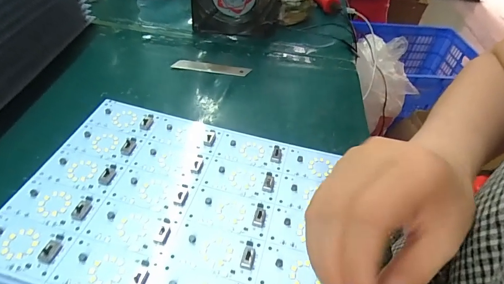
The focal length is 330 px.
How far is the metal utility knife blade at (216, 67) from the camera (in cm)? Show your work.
Endpoints: (173, 63), (249, 72)
Physical size ≈ 10.0 cm
Apparent size = sqrt((249 - 173)^2 + (72 - 63)^2) = 77 px
Depth = focal length * physical size / apparent size = 330 * 10.0 / 77 = 42.9 cm
